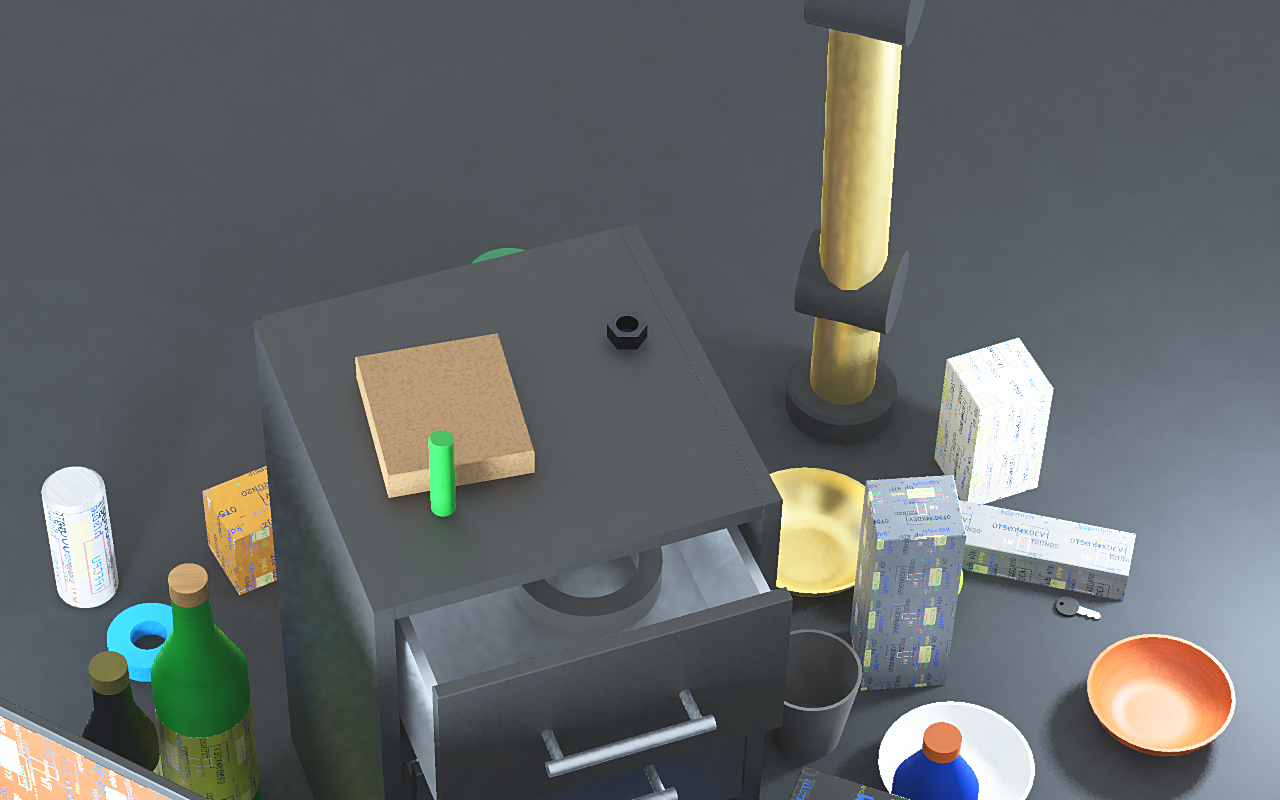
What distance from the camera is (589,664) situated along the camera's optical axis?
2304 mm

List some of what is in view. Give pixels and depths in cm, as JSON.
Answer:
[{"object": "cup", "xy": [816, 694], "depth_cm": 287.5}]

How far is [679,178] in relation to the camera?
3.324 meters

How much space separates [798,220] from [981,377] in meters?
0.383

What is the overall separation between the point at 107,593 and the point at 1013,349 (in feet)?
2.698

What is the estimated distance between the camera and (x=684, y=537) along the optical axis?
2.364 metres

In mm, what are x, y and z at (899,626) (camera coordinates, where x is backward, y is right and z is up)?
(-2839, 218, -190)

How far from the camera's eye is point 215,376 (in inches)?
123.31

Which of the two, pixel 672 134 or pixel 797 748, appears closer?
pixel 797 748

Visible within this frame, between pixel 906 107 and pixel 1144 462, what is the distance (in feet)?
1.673

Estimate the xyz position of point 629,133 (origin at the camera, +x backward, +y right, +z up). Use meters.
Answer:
(-3.366, -0.010, 0.265)

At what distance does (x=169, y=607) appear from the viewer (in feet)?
9.585

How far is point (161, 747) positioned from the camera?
2.711m

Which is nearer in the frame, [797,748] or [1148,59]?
[797,748]

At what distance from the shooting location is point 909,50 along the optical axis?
11.348 feet

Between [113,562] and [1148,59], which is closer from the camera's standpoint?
[113,562]

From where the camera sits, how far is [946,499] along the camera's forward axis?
9.137ft

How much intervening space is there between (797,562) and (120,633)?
59.4 cm
